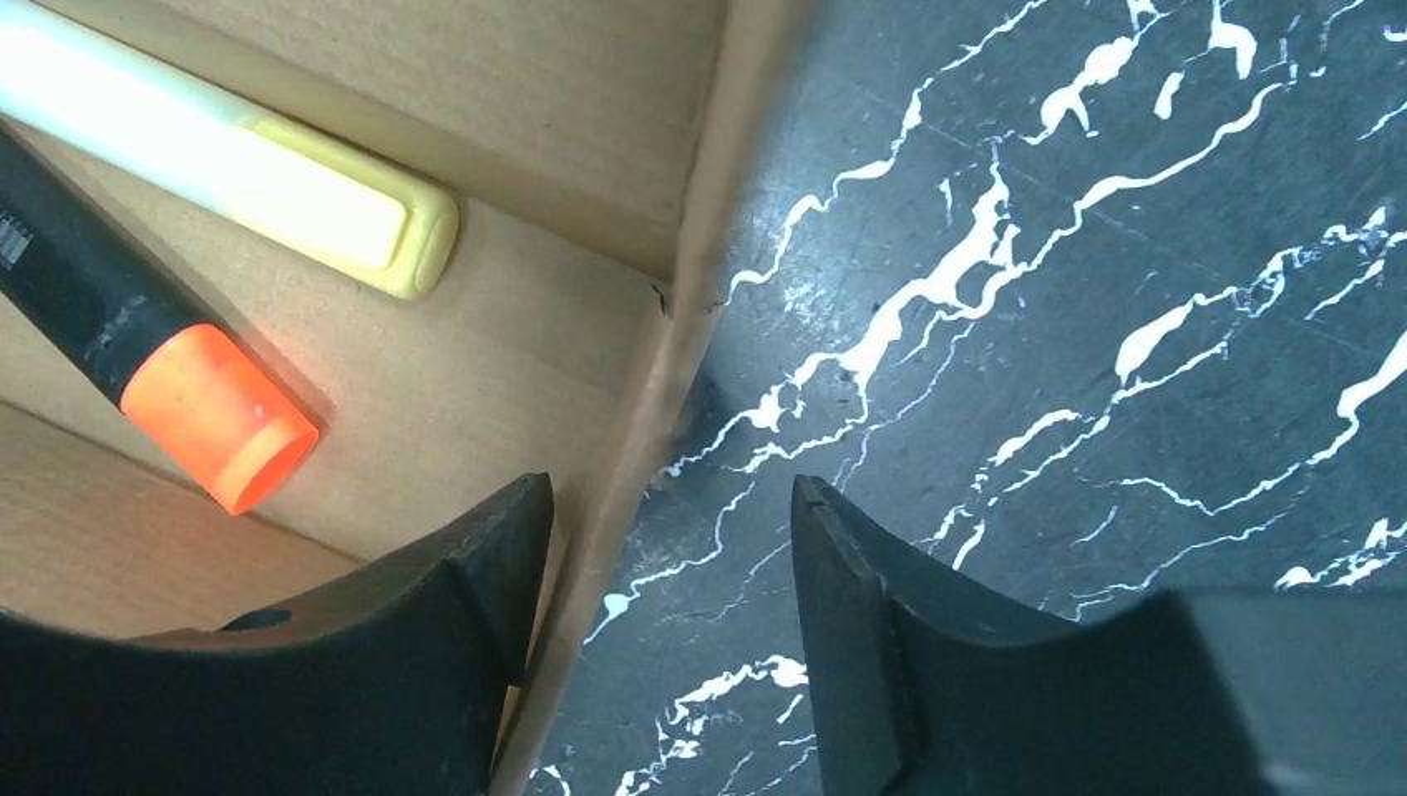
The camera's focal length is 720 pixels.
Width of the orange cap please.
2.5cm
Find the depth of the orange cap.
15.0cm
